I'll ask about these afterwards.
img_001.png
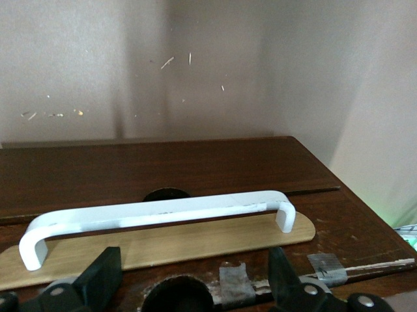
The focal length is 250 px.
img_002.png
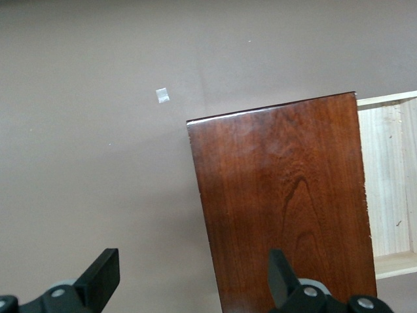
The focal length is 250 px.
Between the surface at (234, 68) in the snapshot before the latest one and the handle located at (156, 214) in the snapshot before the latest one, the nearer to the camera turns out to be the handle located at (156, 214) in the snapshot before the latest one.
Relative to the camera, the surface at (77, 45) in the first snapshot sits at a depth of 0.224m.
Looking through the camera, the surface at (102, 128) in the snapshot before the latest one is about 0.269m away.
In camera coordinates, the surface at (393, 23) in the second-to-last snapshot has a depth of 0.281m.
